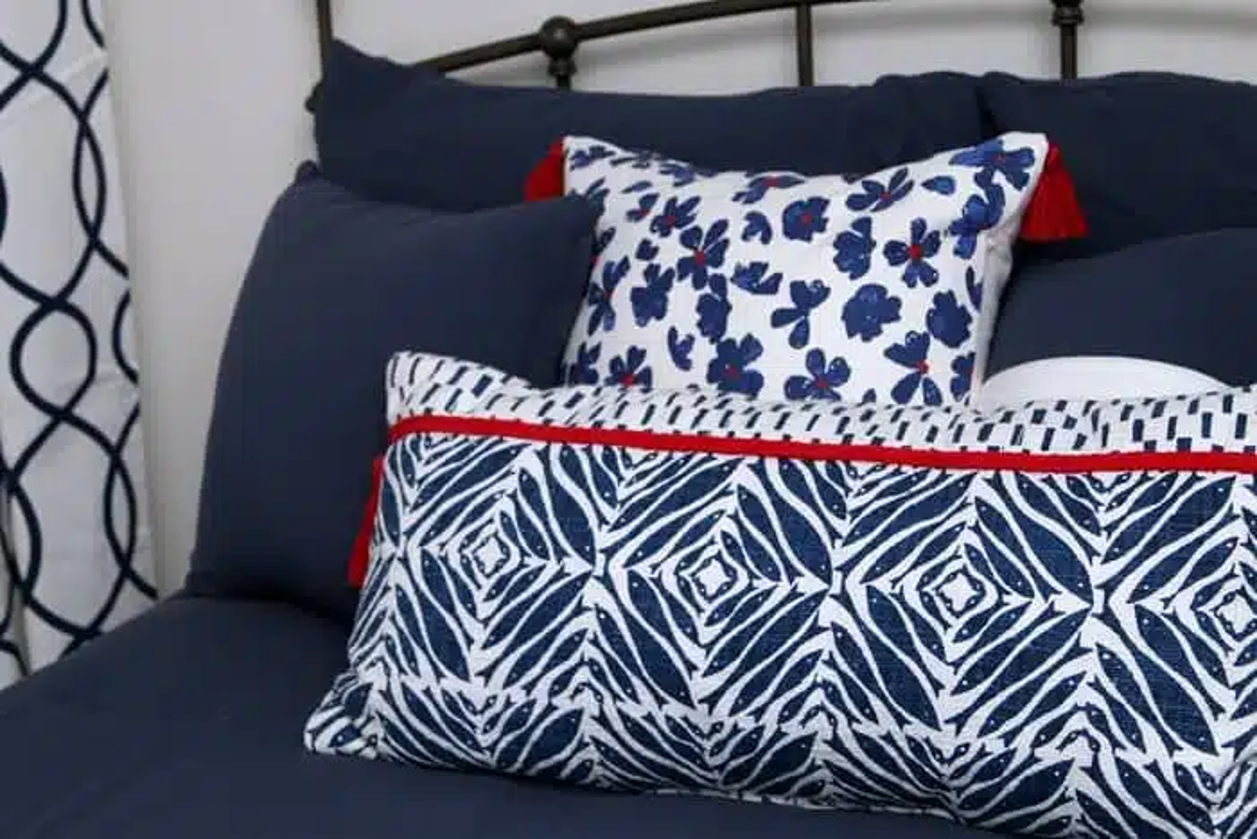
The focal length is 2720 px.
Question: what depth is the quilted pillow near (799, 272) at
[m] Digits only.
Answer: 2.21

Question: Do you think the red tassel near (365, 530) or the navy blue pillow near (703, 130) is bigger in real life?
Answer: navy blue pillow

